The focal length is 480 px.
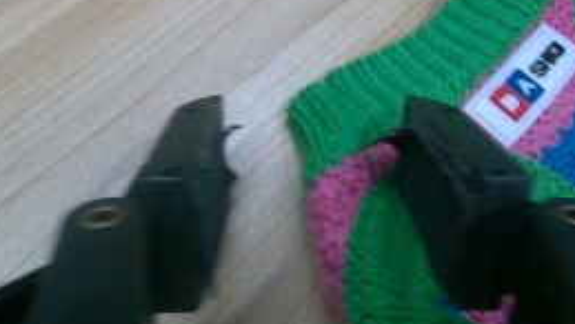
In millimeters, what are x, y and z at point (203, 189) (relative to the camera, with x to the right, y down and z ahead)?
(-13, 4, 76)

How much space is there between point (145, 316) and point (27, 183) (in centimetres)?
6.4

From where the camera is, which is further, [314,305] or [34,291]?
[314,305]

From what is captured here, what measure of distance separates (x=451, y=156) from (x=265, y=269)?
0.152ft

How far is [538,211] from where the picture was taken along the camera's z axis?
0.069 meters

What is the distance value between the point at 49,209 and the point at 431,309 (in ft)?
0.263

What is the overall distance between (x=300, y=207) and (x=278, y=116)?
24 mm

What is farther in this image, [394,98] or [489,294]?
[394,98]

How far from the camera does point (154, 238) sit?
0.075 m

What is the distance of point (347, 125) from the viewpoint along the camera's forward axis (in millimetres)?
103

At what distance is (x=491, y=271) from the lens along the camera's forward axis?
0.246 ft

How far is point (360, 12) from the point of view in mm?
134

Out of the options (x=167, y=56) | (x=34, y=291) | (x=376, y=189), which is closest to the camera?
(x=34, y=291)

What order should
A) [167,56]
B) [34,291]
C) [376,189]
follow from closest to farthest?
1. [34,291]
2. [376,189]
3. [167,56]

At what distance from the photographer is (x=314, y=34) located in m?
0.129

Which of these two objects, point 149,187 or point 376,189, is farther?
point 376,189

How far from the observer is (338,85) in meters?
0.114

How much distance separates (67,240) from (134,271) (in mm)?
12

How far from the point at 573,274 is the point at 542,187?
0.048 m

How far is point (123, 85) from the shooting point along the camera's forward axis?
116 mm

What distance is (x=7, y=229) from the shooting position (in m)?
0.100

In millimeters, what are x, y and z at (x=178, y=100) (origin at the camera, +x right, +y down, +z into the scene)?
(-26, -15, 116)

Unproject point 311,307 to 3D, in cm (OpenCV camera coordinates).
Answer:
(0.5, 3.0, 10.1)
